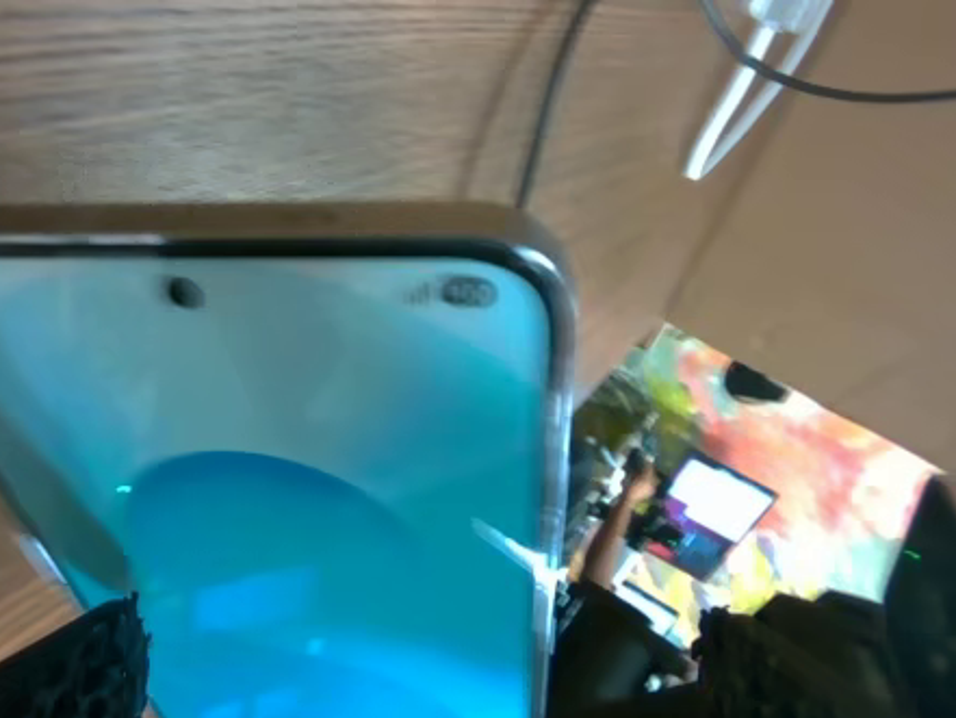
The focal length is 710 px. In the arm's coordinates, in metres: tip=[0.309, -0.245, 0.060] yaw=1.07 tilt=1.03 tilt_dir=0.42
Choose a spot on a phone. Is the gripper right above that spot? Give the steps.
Phone: at (250, 387)
Spot straight below the gripper: (77, 360)
Gap right in the image ~ 0.003 m
Gap up in the image ~ 0.036 m, after correcting for the viewing angle (in raw pixels, the point is below the landing spot)
Image right, in the arm's axes = (cos(yaw), sin(yaw)) = (cos(1.07), sin(1.07)) = (0.480, 0.877)
Image up, in the arm's axes = (-sin(yaw), cos(yaw)) = (-0.877, 0.480)
Move = gap right * image right + gap up * image up = 0.003 * (0.480, 0.877) + 0.036 * (-0.877, 0.480) = (-0.030, 0.020) m
New position = tip + move = (0.309, -0.245) + (-0.030, 0.020) = (0.279, -0.225) m
Length of the move = sqrt((-0.030)**2 + 0.020**2) = 0.036 m
Lined up (within 0.02 m)? 0.036 >= 0.02, so no
